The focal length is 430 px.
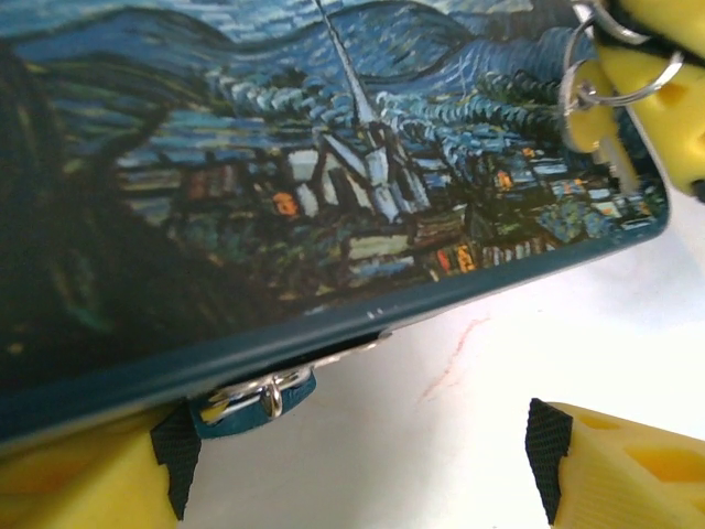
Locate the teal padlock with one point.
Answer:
(248, 402)

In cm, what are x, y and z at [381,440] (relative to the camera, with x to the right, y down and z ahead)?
(0.8, 5.1, 12.2)

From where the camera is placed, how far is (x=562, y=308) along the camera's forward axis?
0.18 m

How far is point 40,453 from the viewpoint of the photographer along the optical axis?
0.232 feet

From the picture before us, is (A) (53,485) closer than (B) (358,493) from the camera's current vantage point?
Yes

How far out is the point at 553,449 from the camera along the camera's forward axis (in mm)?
82

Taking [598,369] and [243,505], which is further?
[598,369]

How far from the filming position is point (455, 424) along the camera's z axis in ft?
0.45

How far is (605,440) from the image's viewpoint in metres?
0.07

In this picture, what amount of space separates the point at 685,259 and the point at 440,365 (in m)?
0.20

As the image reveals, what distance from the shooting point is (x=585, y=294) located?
0.629ft

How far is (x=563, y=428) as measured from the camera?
0.256 feet

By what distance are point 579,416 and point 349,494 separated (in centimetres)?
6.3

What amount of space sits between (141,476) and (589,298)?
0.19 m

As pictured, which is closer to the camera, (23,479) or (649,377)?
(23,479)

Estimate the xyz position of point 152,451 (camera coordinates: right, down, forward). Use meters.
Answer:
(-0.036, 0.034, 0.076)

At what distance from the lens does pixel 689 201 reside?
278 millimetres

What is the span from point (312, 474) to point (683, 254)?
25.3 centimetres
